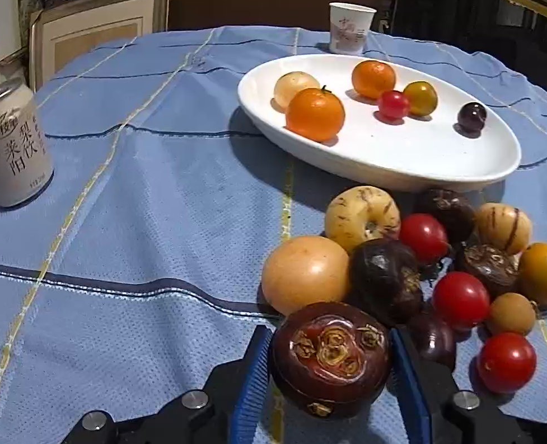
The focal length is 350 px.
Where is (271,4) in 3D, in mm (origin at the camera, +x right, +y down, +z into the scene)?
(-42, -832, 1130)

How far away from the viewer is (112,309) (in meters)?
0.163

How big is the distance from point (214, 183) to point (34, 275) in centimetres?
13.8

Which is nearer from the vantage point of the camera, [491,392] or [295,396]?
[295,396]

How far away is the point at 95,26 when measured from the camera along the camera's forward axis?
1.068 metres

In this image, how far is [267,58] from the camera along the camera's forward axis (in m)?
0.459

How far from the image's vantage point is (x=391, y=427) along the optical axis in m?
0.120

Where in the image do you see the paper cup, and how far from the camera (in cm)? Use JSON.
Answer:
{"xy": [351, 28], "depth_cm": 45.9}

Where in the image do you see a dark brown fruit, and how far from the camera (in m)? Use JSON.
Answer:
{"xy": [332, 366], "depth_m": 0.097}

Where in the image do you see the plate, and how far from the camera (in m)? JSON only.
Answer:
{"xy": [447, 162], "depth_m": 0.258}

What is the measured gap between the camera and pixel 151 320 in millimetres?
159

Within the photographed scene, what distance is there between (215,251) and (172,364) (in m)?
0.071

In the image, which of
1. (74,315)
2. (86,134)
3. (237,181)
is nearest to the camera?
(74,315)

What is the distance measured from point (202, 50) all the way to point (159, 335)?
477 mm

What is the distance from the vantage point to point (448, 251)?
174mm

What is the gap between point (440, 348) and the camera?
0.410ft

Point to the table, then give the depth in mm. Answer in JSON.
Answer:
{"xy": [111, 246], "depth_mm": 194}

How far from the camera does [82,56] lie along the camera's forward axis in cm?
50.8

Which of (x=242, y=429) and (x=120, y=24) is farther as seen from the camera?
(x=120, y=24)

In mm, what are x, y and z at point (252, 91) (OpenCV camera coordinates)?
(-21, -115, 289)

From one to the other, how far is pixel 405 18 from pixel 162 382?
1.394 meters

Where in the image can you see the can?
[10,145]
